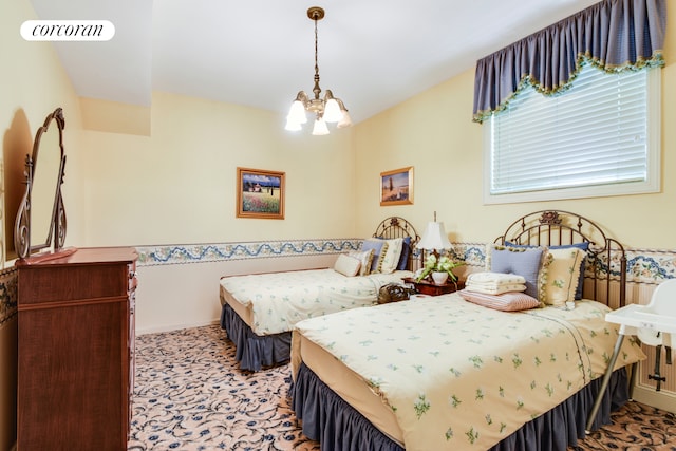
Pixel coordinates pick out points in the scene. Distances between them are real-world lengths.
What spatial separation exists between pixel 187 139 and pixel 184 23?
161 cm

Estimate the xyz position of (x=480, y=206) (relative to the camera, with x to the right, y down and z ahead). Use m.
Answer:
(1.45, -0.19, 3.22)

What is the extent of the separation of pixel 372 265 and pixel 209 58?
2785 mm

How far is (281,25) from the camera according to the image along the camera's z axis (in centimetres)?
253

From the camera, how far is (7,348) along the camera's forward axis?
151cm

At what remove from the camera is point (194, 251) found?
3.87 m

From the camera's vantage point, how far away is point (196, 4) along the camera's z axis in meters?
2.27

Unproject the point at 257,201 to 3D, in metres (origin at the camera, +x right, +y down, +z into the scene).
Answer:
(-1.09, -0.33, 4.26)

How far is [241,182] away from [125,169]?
1271mm

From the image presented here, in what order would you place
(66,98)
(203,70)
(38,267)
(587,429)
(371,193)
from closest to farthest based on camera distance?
(38,267) → (587,429) → (66,98) → (203,70) → (371,193)

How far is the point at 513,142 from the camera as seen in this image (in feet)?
9.78

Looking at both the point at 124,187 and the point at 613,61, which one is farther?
the point at 124,187

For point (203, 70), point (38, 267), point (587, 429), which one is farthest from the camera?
point (203, 70)

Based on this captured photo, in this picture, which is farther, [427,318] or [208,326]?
[208,326]

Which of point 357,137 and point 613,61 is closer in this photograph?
point 613,61

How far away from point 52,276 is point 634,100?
3.69 m

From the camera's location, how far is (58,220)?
212 centimetres

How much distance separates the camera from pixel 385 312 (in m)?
2.16

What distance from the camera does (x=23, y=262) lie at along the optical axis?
4.70ft

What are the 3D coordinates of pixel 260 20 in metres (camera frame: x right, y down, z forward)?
(-0.61, -1.60, 2.46)

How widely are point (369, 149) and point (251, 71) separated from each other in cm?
210

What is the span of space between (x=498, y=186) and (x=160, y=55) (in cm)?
345

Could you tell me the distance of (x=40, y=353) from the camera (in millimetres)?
1459
